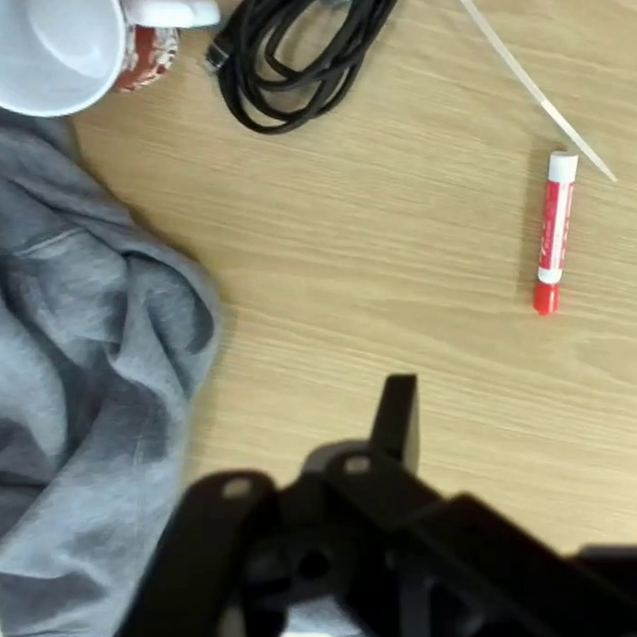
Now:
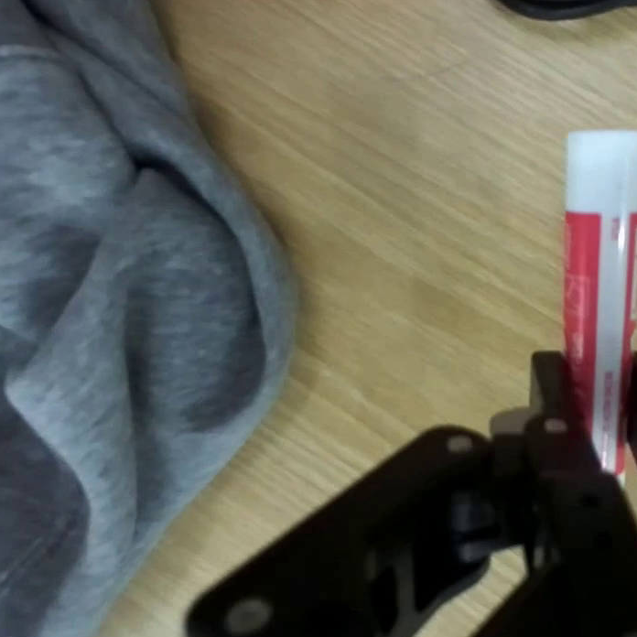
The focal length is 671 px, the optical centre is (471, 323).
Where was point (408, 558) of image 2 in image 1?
on the gripper
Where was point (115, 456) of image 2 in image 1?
[168, 373]
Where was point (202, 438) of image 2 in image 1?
[198, 356]
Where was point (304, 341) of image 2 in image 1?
[224, 298]
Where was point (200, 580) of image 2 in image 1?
[224, 422]
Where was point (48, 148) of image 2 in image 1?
[92, 267]
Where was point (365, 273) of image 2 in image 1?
[240, 259]
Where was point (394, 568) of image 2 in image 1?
on the gripper
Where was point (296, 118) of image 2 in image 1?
[179, 199]
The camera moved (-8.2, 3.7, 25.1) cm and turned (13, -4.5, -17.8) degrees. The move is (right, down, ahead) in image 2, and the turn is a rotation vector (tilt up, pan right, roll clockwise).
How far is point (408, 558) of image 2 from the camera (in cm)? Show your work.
Match in image 1: it moves with the camera, so can't triangulate
Depth ≈ 10.2 cm
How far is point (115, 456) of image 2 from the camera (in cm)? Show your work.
Match in image 1: (168, 373)
Lens distortion: small
Corrected for the turn = (168, 373) rotated by (-13, 4.5, 17.8) degrees = (197, 436)
Parallax in x = 197 - 115 = 82 px
Pixels from centre = 197 - 471 = -274 px
Depth = (focal length · move right - pixels from centre · move ahead) / parallax = (671 · (-8.2) - (-274) · 25.1) / 82 = (-5502.2 - (-6877.4)) / 82 = 1375.2 / 82 = 16.8 cm
